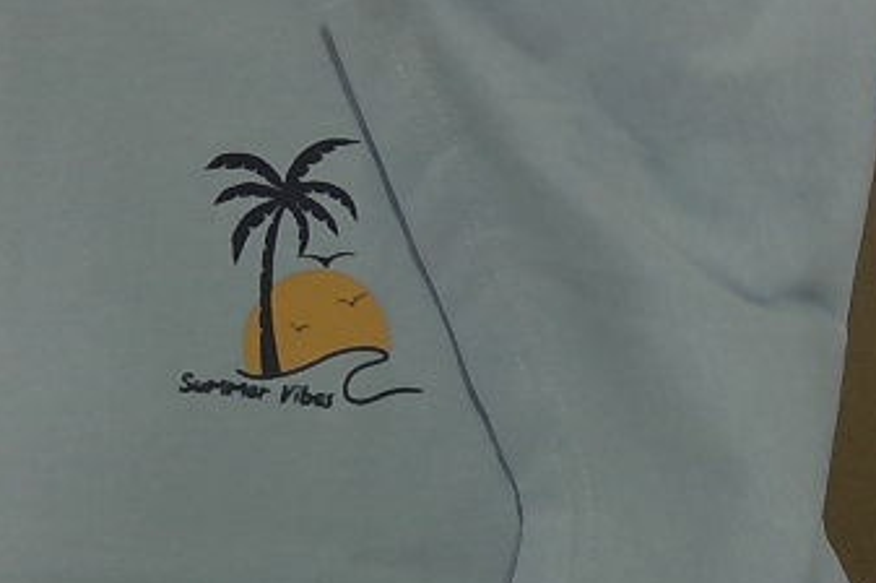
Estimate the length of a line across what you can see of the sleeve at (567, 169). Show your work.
True size ≈ 12.6 cm
Endpoints: (368, 137), (864, 217)
Size in the image = √((864 − 368)² + (217 − 137)²) = 502 px
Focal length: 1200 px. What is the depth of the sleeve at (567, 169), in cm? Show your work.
Depth = focal length × true size ÷ size in the image = 1200 × 12.6 ÷ 502 = 30.1 cm
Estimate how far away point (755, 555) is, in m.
0.27
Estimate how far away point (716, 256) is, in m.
0.30
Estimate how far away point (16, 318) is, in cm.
31.0
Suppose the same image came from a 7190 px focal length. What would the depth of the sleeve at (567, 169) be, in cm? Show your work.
Depth = focal length × true size ÷ size in the image = 7190 × 12.6 ÷ 502 = 180.5 cm
